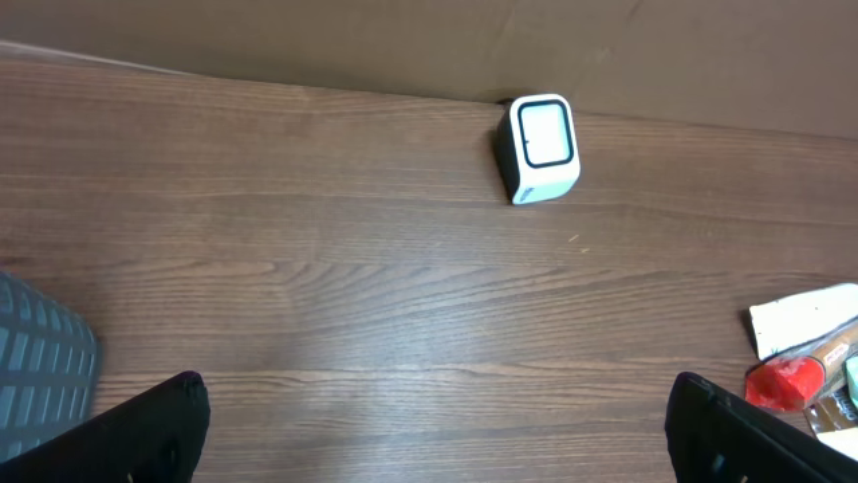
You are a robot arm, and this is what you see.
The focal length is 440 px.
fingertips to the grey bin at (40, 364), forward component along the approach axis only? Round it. 7 in
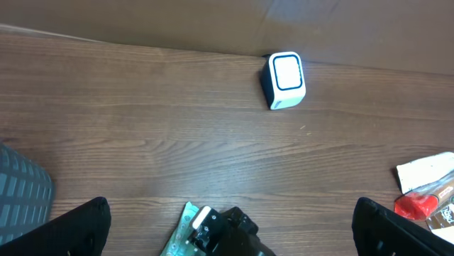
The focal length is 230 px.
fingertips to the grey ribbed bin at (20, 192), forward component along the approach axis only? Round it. 7 in
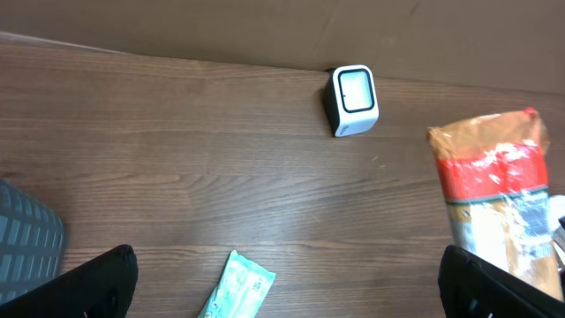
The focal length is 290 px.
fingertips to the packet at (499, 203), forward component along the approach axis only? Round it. 6 in
